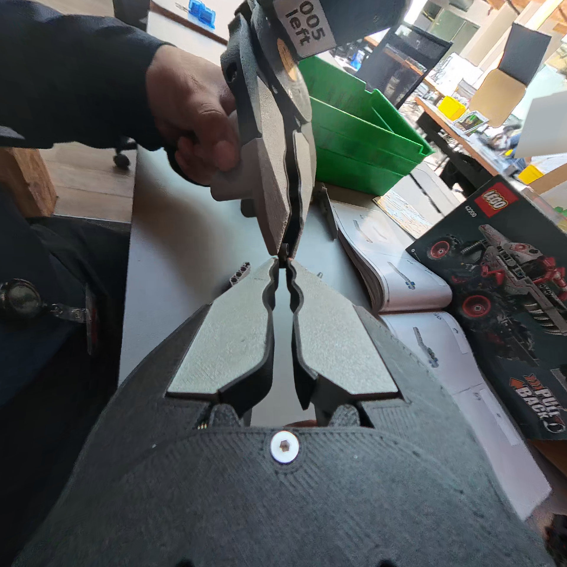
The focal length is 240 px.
Q: Need to know if the spot at pixel (x=150, y=300) is further from the camera than the green bin near (x=353, y=132).
A: no
Q: Judge whether the spot at pixel (x=331, y=202) lies more than 0.63 meters away from the camera.
A: no
Q: Length of the straight line joining the spot at pixel (x=150, y=300) and the green bin near (x=353, y=132)? Reply in plain English.
A: The spot at pixel (x=150, y=300) and the green bin near (x=353, y=132) sit about 0.316 meters from each other.
Q: Now determine: the spot at pixel (x=521, y=171) or the spot at pixel (x=277, y=55), which is farther from the camera? Reply in plain English.
A: Of the pair the spot at pixel (x=521, y=171) and the spot at pixel (x=277, y=55), the one farther out is the spot at pixel (x=521, y=171).
